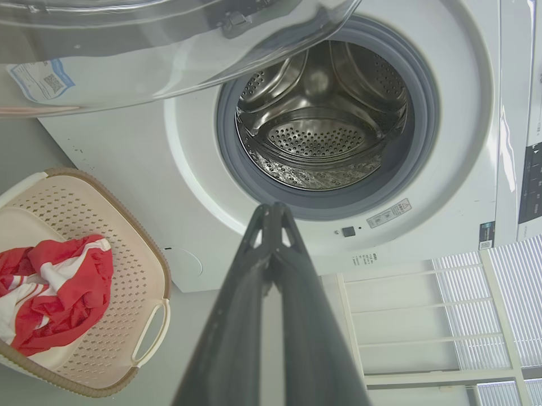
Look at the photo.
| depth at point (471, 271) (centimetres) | 176 |
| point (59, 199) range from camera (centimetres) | 44 |
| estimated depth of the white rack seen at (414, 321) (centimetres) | 185 |
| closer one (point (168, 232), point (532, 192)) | point (532, 192) |
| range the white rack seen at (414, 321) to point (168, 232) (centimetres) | 187 |
